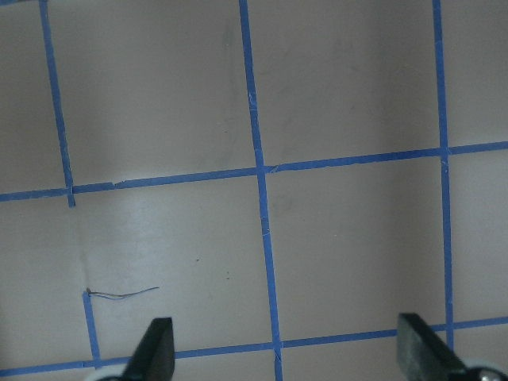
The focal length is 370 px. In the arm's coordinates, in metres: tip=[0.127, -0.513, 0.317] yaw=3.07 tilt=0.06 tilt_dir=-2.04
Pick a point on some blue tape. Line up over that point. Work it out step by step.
Blue tape: pixel (51, 75)
Spot straight below the gripper: (261, 222)
Error right in the picture ≈ -0.255 m
Error up in the picture ≈ 0.193 m
Picture right, in the arm's axes = (cos(yaw), sin(yaw)) = (cos(3.07), sin(3.07)) = (-0.997, 0.072)
Picture up, in the arm's axes = (-sin(yaw), cos(yaw)) = (-0.072, -0.997)
Move = error right * picture right + error up * picture up = -0.255 * (-0.997, 0.072) + 0.193 * (-0.072, -0.997) = (0.240, -0.211) m
Target = tip + move = (0.127, -0.513) + (0.240, -0.211) = (0.367, -0.724) m
Distance to move = sqrt(0.240^2 + (-0.211)^2) = 0.320 m
Lined up to begin with (within 0.02 m)? 0.320 >= 0.02, so no
